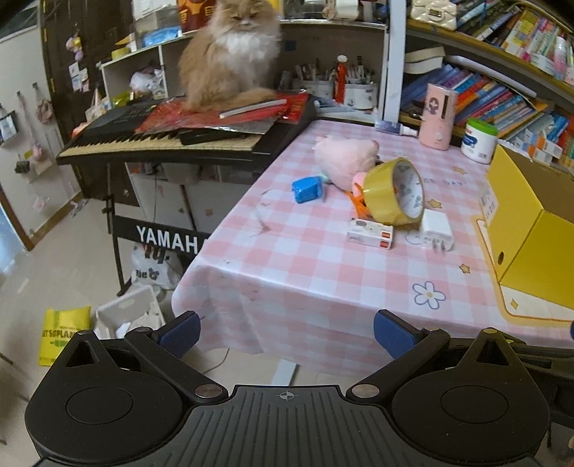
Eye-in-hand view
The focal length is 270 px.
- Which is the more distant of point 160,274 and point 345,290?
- point 160,274
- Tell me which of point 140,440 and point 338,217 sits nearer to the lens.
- point 140,440
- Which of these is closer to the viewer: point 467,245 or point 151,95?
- point 467,245
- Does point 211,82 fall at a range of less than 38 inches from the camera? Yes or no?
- yes
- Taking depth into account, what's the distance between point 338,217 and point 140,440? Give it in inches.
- about 13.8 inches
